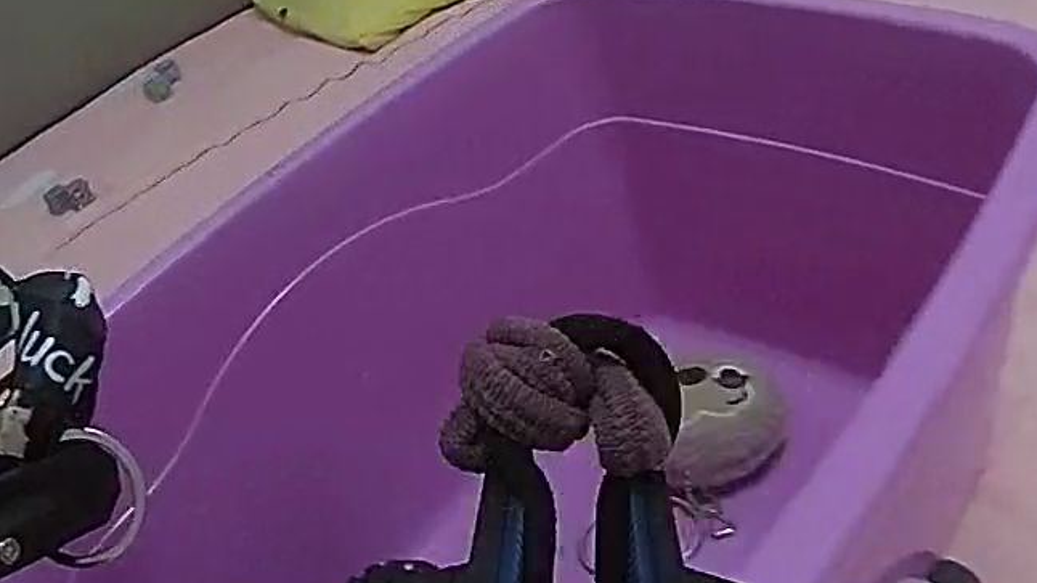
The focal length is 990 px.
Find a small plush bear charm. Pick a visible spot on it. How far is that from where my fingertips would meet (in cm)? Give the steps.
Where the fingertips would meet: at (578, 552), depth ≈ 12.9 cm
Small plush bear charm: at (724, 415), depth ≈ 41.5 cm
Ahead = object depth − fingertip depth = 41.5 − 12.9 = 28.6 cm
Right of the fingertips ≈ 6.5 cm
Down from the fingertips ≈ 2.1 cm
Straight-line distance = √(ahead² + right² + down²) = √(28.6² + 6.5² + 2.1²) = 29.4 cm
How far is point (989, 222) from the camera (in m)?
0.242
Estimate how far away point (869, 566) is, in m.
0.263
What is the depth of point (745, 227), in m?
0.449
